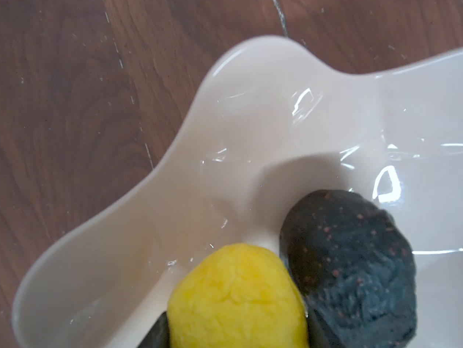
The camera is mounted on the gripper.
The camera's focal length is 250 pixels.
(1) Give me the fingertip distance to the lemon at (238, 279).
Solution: 27 mm.
